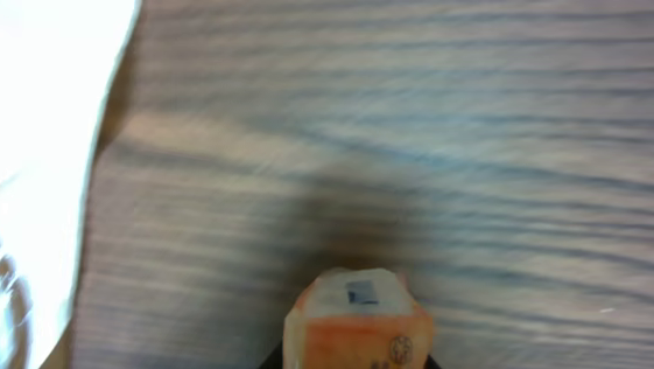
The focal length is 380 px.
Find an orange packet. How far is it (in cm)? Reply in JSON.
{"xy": [359, 326], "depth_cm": 6.6}
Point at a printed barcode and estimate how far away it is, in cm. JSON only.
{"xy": [361, 292], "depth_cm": 8.0}
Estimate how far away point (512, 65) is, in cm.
11.1
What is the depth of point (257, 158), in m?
0.112
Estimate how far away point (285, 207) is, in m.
0.111
